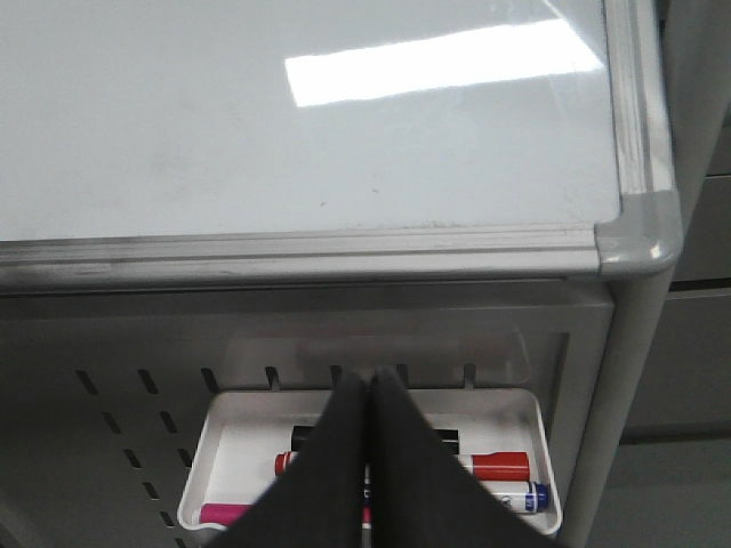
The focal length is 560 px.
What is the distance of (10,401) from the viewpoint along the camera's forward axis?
0.363 meters

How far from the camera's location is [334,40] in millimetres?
245

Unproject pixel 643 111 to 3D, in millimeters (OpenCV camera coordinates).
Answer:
(108, -60, 224)

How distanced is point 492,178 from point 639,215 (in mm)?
57

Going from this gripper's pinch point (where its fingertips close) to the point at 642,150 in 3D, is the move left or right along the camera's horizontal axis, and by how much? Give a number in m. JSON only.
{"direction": "right", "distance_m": 0.107}

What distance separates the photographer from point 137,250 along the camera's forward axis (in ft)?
0.766

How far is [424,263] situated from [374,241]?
22 mm

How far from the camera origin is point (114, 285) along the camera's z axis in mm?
235

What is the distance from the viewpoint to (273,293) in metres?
0.275

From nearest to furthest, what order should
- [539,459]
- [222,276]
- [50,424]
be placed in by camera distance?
[222,276] → [539,459] → [50,424]

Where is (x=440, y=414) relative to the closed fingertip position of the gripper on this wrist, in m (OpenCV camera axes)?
(0.044, 0.064, 0.236)

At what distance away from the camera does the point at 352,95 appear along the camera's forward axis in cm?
24.0

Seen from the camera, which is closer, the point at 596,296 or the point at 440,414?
the point at 596,296

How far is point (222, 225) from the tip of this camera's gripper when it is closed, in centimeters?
14.1

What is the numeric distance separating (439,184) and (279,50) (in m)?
0.093

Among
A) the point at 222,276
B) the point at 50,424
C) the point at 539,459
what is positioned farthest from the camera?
the point at 50,424

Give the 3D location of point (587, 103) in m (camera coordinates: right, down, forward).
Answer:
(0.089, -0.065, 0.230)

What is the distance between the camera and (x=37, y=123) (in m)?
0.248

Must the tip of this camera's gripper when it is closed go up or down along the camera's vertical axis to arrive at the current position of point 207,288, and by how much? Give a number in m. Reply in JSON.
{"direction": "up", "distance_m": 0.021}

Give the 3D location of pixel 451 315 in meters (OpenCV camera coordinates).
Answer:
(0.042, 0.027, 0.285)

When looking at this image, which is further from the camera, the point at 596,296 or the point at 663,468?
the point at 663,468

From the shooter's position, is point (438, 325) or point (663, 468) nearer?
point (438, 325)

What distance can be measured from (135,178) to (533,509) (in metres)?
0.264

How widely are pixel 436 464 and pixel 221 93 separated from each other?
209mm

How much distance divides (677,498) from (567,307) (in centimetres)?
99.9

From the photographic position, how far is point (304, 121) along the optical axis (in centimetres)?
24.0

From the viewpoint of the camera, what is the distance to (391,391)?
10.2 cm
